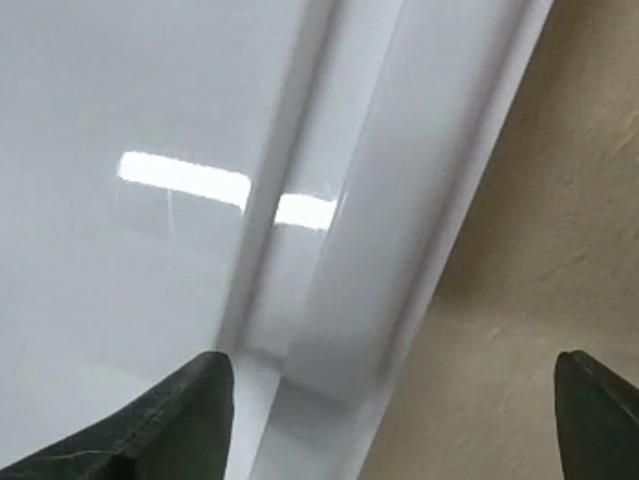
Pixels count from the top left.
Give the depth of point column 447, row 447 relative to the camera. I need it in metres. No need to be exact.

0.18 metres

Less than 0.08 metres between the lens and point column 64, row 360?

nope

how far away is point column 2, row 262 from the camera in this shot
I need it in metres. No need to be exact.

0.19 metres

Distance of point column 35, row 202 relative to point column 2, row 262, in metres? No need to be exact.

0.02 metres

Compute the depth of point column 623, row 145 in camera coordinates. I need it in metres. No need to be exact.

0.15 metres

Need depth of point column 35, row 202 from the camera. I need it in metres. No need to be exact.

0.18 metres

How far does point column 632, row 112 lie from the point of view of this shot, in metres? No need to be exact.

0.14 metres

